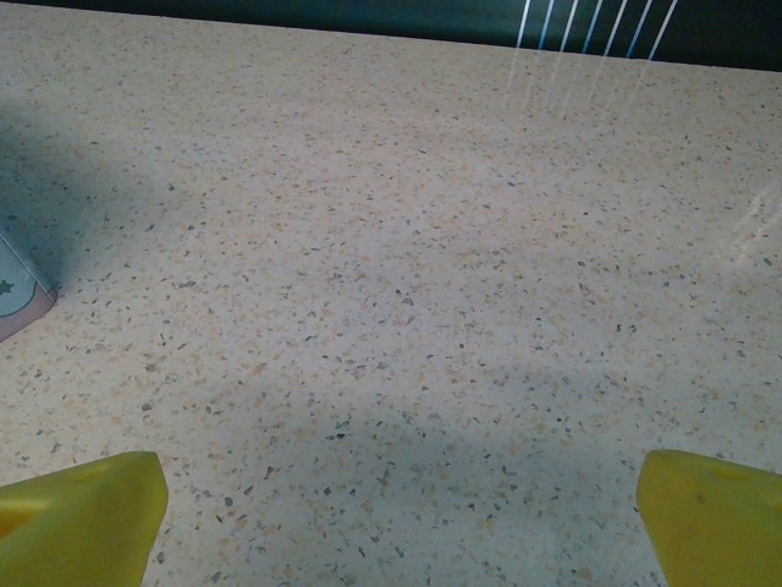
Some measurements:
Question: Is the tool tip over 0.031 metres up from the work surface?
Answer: yep

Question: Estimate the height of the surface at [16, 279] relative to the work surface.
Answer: 0.022 metres

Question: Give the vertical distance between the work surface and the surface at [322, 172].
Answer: 0.000 metres

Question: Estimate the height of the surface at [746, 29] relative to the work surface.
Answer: 0.022 metres

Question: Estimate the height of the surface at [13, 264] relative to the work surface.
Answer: 0.028 metres

